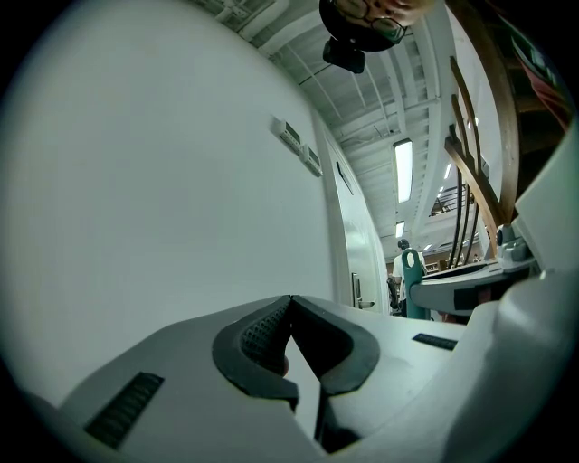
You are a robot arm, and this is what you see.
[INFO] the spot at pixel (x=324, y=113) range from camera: 1.143 meters
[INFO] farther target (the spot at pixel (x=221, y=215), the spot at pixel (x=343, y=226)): the spot at pixel (x=343, y=226)
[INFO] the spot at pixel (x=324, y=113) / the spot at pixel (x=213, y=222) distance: 1.627 meters
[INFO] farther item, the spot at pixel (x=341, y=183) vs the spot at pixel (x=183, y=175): the spot at pixel (x=341, y=183)
